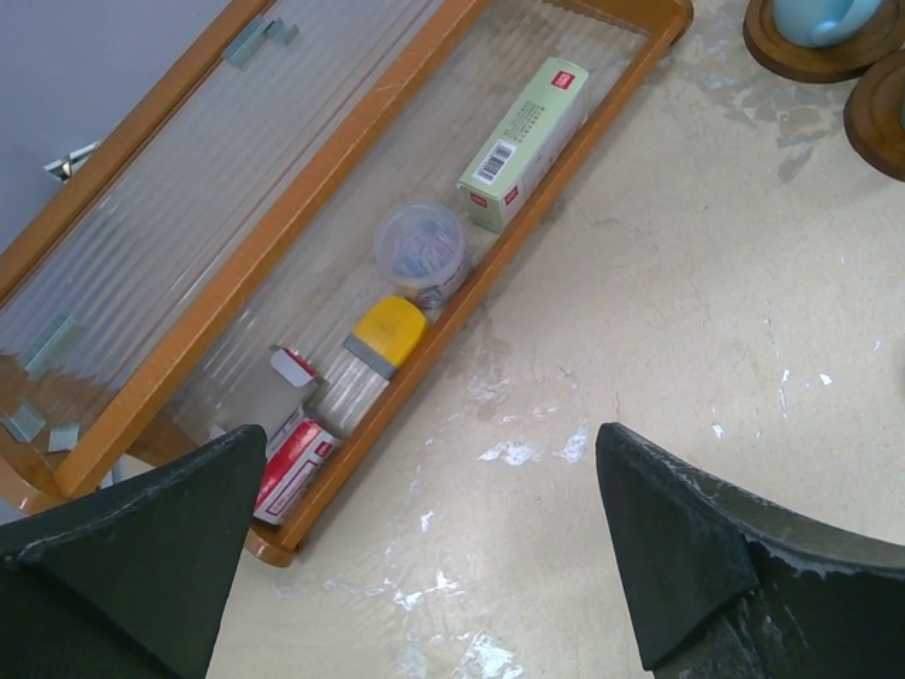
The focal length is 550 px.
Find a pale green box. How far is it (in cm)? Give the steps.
Position in the image: (547, 112)
Opposite edges: (471, 217), (581, 68)
Size in the image = √((581 − 471)² + (217 − 68)²) = 185 px
Real size ≈ 12.4 cm
Depth = focal length × real size / size in the image = 550 × 12.4 / 185 = 36.9 cm
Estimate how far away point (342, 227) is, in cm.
44.7
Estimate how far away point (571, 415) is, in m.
0.36
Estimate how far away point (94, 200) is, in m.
0.30
